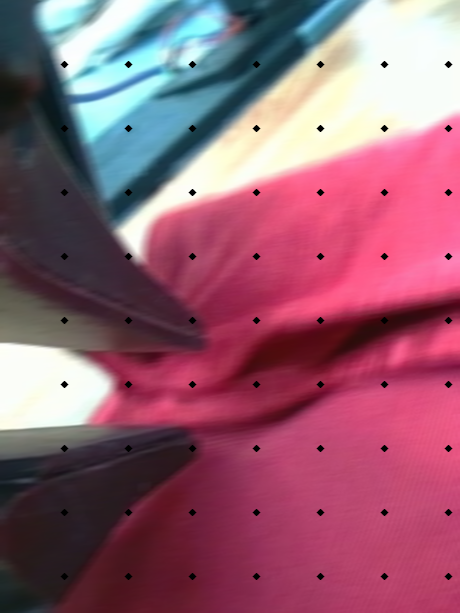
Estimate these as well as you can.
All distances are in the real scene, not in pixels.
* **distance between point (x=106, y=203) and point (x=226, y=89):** 0.11 m
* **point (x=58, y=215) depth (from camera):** 0.09 m
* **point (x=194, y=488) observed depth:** 0.14 m
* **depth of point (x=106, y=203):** 0.38 m
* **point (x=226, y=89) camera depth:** 0.45 m
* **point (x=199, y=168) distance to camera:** 0.34 m
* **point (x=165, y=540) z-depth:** 0.13 m
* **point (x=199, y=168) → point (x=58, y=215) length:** 0.26 m
